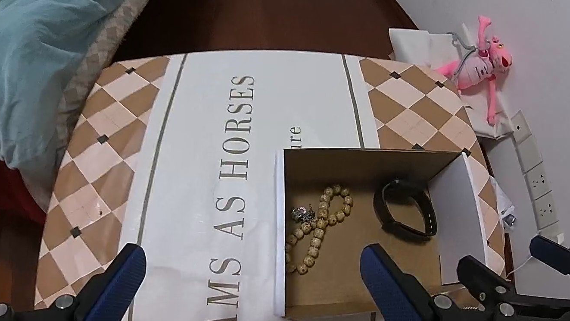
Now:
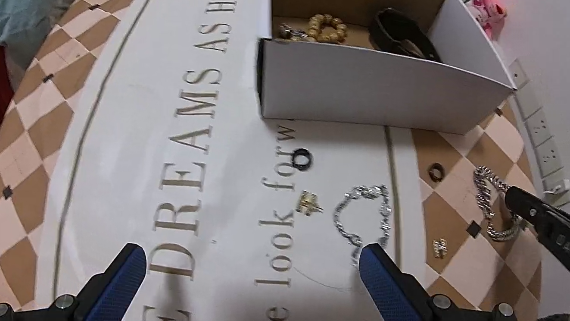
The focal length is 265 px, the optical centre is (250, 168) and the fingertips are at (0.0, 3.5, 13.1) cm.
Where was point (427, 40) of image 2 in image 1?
[427, 200]
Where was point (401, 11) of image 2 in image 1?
[406, 180]
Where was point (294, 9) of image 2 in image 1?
[306, 177]
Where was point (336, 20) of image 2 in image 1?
[344, 191]
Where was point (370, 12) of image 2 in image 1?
[377, 179]
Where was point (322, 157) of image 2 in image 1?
out of view
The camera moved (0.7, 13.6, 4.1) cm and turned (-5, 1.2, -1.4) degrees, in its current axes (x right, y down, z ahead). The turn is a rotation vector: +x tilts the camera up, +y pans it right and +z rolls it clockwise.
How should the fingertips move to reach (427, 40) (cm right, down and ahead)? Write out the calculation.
Match in image 1: (427, 200)
Lens distortion: too large to triangulate
Estimated depth ≈ 18.2 cm
Right of the camera ≈ 16.2 cm
Down from the camera ≈ -11.8 cm
Offset = (right, down, depth) - fingertips = (16.2, -11.8, 18.2) - (0.0, 3.5, 13.1) = (16.2, -15.3, 5.1) cm
Would the fingertips close on that exact spot? no
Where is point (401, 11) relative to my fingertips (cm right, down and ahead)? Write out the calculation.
Match in image 1: (406, 180)
Lens distortion: too large to triangulate
Estimated depth ≈ 18.4 cm
Right of the camera ≈ 14.0 cm
Down from the camera ≈ -14.6 cm
Offset = (right, down, depth) - fingertips = (14.0, -14.6, 18.4) - (0.0, 3.5, 13.1) = (14.0, -18.1, 5.3) cm
Would the fingertips close on that exact spot? no
